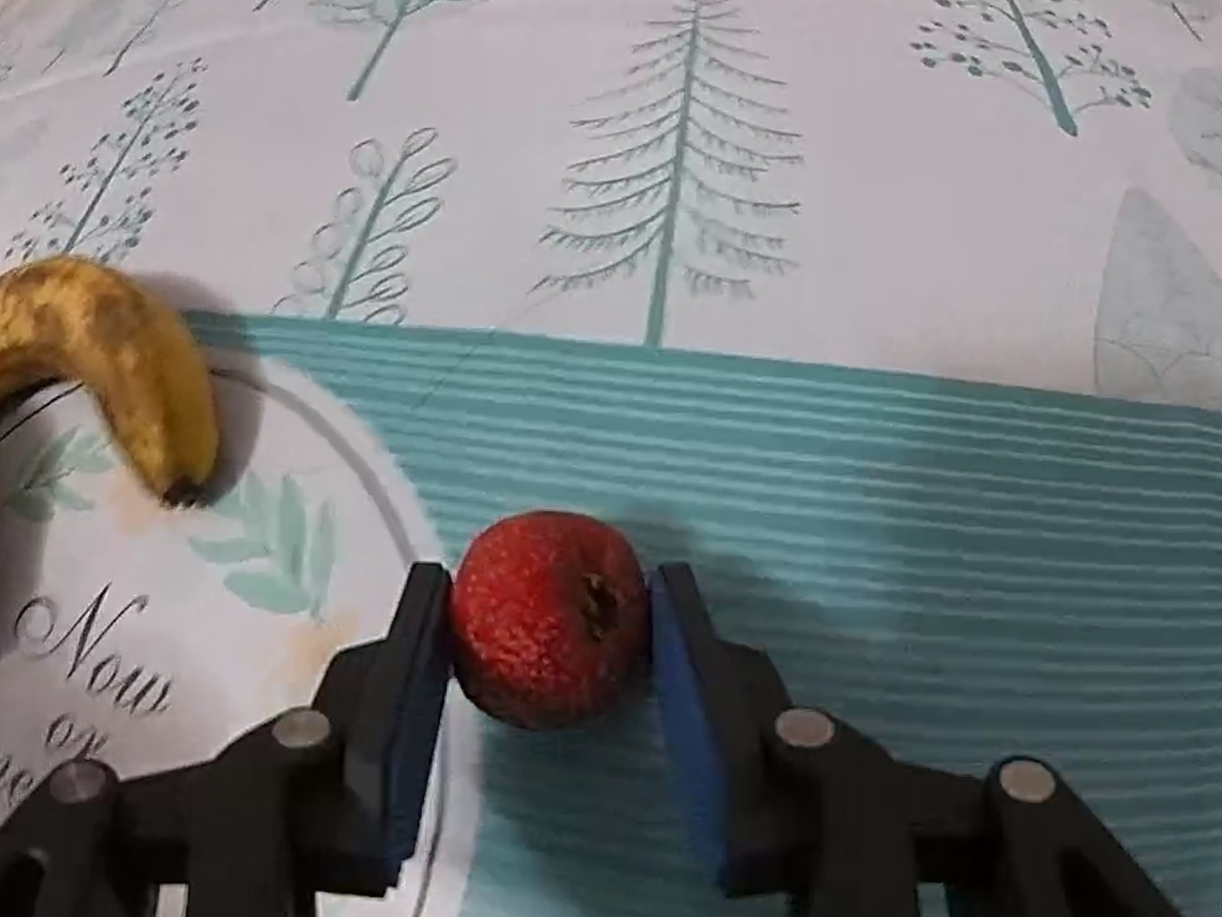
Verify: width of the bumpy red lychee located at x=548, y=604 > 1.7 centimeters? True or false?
true
